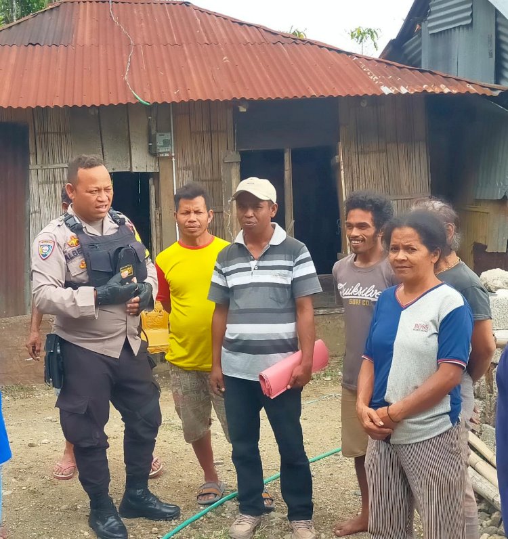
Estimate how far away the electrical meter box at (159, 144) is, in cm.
735.5
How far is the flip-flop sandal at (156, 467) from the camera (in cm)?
441.8
